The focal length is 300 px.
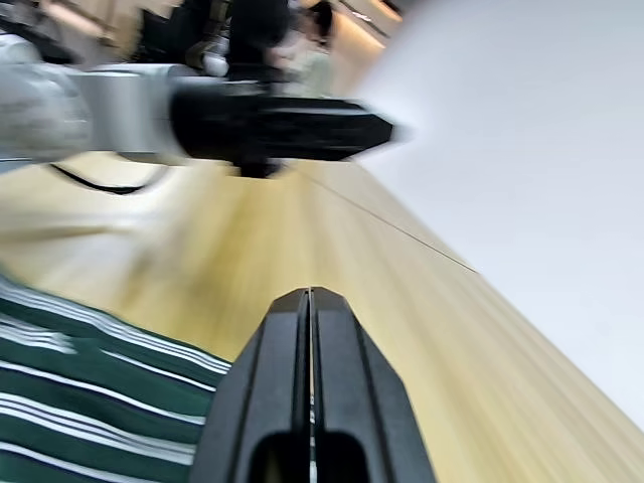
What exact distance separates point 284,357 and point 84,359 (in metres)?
0.168

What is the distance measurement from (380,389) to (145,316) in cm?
20.8

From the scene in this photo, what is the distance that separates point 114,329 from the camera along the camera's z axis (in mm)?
195

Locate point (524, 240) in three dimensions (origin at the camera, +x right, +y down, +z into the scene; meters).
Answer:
(0.450, -0.040, 0.674)

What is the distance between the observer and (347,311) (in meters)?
0.079

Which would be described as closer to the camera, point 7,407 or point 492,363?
point 7,407

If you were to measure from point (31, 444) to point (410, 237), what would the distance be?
73.8cm

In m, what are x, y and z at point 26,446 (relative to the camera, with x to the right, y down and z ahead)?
(-0.131, 0.083, 0.132)

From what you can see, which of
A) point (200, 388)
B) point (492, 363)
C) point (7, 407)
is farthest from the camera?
point (492, 363)

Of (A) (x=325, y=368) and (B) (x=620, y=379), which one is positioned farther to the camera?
(B) (x=620, y=379)

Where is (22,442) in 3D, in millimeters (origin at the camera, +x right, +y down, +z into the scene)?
(-133, 82, 133)

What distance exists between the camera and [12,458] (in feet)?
0.413

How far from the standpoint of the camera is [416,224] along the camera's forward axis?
88.0cm

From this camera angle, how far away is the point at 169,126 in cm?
19.9

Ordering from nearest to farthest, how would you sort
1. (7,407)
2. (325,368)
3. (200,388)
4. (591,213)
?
(325,368)
(7,407)
(200,388)
(591,213)

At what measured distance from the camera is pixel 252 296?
0.951 feet

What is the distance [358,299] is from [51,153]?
0.312m

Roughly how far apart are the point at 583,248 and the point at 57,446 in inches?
30.68

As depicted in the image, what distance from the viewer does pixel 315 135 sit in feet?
0.644

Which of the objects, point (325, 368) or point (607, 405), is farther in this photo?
point (607, 405)

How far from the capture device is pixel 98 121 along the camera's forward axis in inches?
7.62

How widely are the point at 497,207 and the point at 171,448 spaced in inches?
31.92

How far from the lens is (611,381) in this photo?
1.654ft
